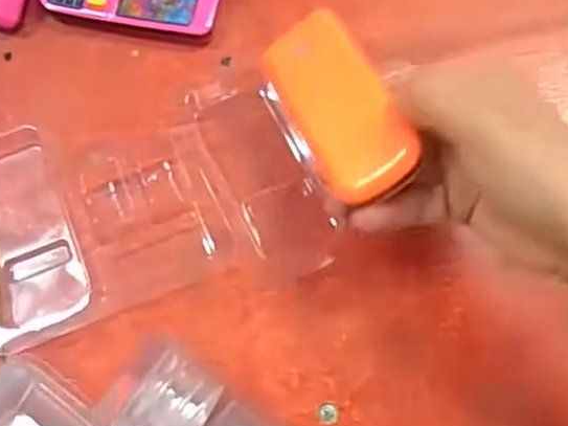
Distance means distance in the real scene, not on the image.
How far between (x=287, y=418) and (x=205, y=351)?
0.05 m

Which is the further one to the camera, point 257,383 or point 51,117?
point 51,117

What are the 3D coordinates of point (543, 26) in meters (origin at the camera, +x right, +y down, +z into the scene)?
(0.147, -0.106, 0.414)

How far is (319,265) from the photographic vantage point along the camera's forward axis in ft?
1.20

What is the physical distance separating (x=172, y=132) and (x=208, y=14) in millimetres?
74

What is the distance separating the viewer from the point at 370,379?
0.35m

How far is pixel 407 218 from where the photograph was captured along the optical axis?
327 mm

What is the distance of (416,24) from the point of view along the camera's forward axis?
1.350 feet

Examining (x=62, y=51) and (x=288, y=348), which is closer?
(x=288, y=348)

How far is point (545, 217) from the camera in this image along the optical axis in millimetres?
278

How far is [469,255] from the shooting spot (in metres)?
0.38

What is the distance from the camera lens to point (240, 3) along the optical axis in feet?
1.34

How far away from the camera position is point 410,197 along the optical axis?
32.3 cm

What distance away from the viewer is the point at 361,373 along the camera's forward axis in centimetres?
35.5

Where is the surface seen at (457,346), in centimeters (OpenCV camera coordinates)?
(8.6, 6.7, 35.9)

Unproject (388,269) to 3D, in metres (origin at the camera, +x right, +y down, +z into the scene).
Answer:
(0.053, 0.029, 0.368)

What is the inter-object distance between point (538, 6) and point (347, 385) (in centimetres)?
24.3

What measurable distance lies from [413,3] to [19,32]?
0.23 metres

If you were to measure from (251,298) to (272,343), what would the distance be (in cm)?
2.5

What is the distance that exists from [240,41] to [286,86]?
76 millimetres
